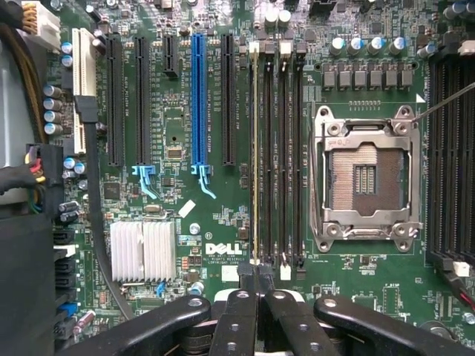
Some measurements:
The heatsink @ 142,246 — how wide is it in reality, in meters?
Somewhere near 0.05 meters.
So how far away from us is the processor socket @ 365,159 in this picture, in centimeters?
Somewhere near 21 centimeters.
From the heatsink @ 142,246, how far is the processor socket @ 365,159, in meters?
roughly 0.17 meters
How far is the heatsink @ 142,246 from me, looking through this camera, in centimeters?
Maybe 21 centimeters.
